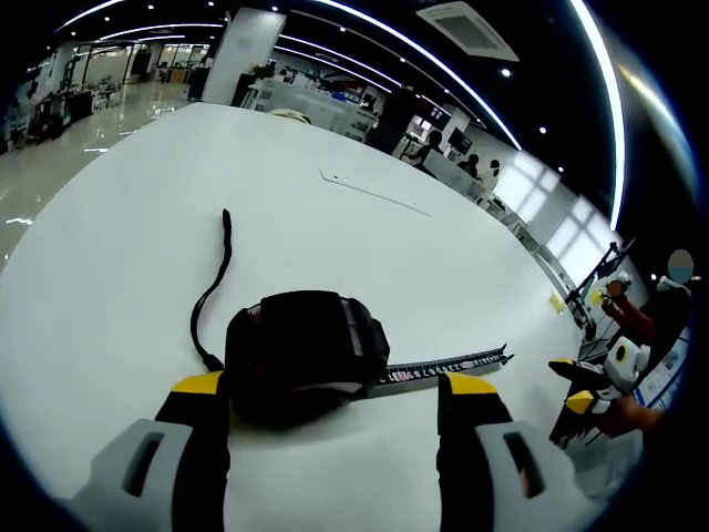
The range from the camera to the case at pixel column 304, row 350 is 8.7 cm.
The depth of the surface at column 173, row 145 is 29.8 cm.
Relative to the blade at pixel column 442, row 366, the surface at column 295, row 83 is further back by 343.2 cm.
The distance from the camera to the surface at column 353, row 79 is 466.5 cm.
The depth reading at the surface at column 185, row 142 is 32.3 cm.
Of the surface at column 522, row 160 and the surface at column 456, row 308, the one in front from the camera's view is the surface at column 456, row 308.
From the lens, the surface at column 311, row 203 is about 33.7 cm away.
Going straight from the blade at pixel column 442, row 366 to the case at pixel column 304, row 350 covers 17.6 cm.
